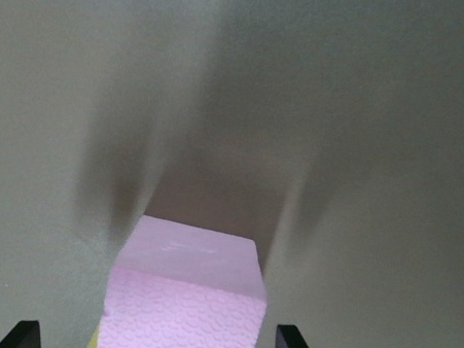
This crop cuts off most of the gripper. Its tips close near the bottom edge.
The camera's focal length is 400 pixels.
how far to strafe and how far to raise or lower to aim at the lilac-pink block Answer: 0.011 m right and 0.023 m up
